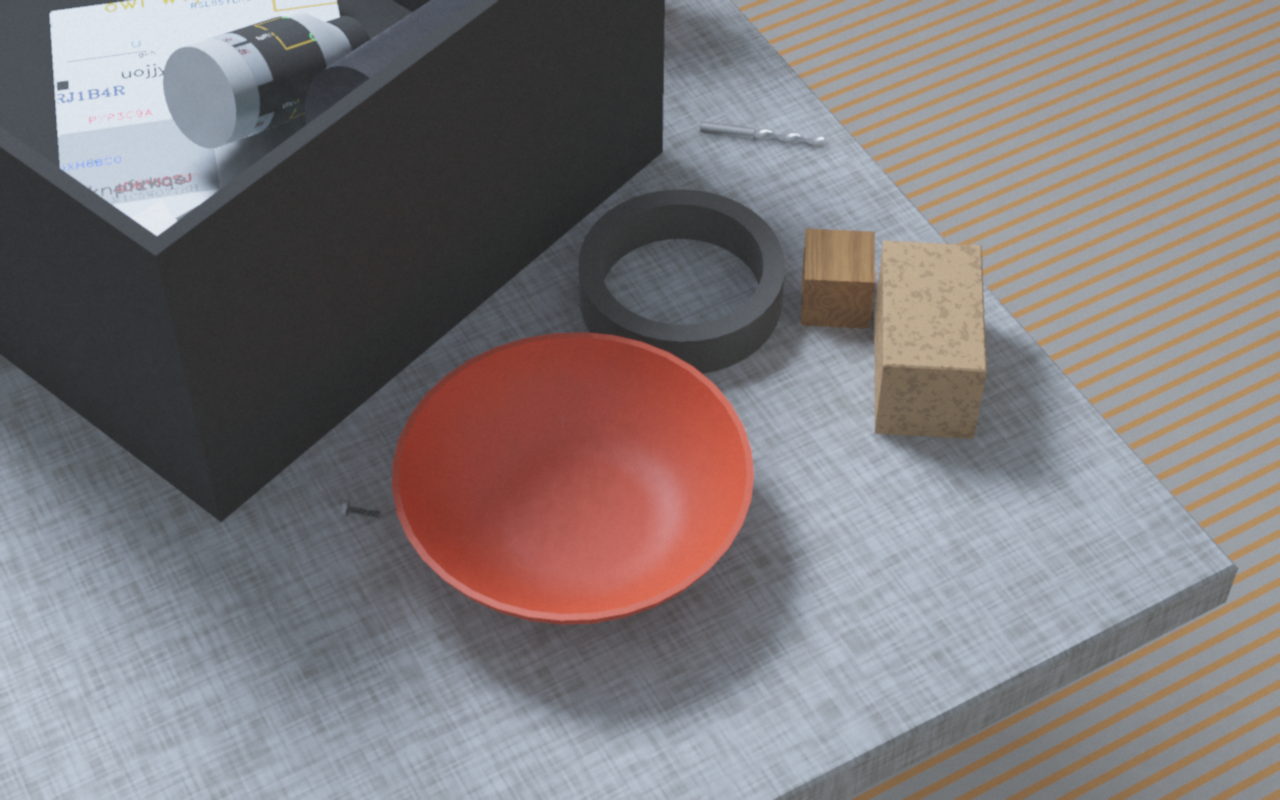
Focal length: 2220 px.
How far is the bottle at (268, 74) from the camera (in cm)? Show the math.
Physical size ≈ 4.8 cm
Endpoints: (252, 24), (285, 122)
Size in pixels = sqrt((285 - 252)^2 + (122 - 24)^2) = 103 px
Distance = focal length * physical size / size in pixels = 2220 * 4.8 / 103 = 103.5 cm
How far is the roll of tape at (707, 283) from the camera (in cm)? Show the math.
Physical size ≈ 9.9 cm
Endpoints: (585, 238), (781, 310)
Size in pixels = sqrt((781 - 585)^2 + (310 - 238)^2) = 209 px
Distance = focal length * physical size / size in pixels = 2220 * 9.9 / 209 = 105.2 cm
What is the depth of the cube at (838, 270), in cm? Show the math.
Physical size ≈ 4.5 cm
Endpoints: (836, 326), (840, 230)
Size in pixels = sqrt((840 - 836)^2 + (326 - 230)^2) = 96 px
Distance = focal length * physical size / size in pixels = 2220 * 4.5 / 96 = 104.1 cm
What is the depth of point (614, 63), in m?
1.027
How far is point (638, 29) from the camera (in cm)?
102.8
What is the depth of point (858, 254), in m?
1.022
